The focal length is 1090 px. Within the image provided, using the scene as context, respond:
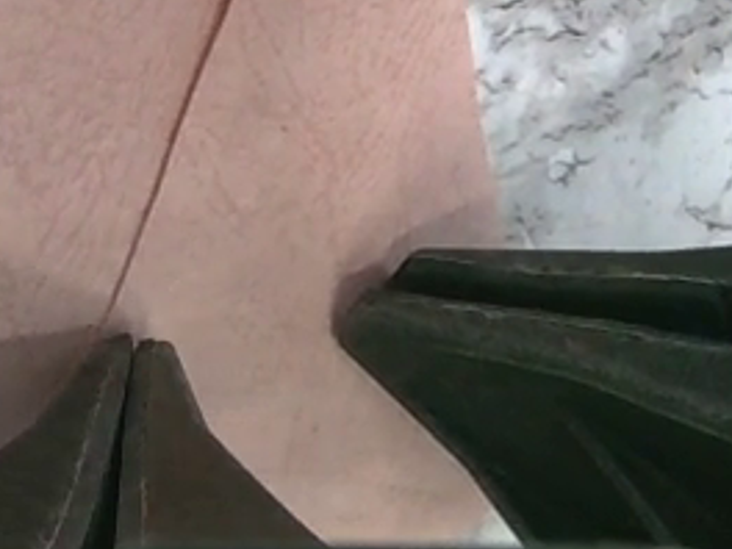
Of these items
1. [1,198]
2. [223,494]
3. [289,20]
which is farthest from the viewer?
[289,20]

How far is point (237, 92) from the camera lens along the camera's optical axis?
150mm

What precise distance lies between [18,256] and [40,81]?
0.88 inches

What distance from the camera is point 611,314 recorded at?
0.17 m

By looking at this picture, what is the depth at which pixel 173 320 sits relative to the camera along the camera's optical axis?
15.5 centimetres

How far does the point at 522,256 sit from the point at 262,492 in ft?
0.29

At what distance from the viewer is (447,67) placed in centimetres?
17.9

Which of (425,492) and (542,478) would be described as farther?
(425,492)

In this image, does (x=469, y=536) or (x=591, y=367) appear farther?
(x=469, y=536)

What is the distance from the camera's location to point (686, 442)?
143 millimetres

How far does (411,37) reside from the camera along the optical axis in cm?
17.1

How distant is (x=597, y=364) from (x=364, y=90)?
0.174 feet

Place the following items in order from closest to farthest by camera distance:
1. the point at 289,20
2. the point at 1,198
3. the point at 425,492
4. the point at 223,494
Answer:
the point at 223,494
the point at 1,198
the point at 289,20
the point at 425,492

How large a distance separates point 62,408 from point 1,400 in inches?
1.23

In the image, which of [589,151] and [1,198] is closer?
[1,198]

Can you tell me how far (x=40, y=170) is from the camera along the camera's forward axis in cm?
13.1

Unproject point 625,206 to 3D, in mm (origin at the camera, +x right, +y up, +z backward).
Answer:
(52, 14, -233)

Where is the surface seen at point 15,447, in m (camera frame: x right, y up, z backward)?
(-0.033, -0.016, -0.099)

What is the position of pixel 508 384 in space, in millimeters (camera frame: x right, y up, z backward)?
(19, -15, -158)

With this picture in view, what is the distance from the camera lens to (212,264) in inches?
6.18

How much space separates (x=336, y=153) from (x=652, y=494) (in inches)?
2.55

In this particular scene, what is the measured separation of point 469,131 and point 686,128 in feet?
0.23

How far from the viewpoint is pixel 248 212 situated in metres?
0.16
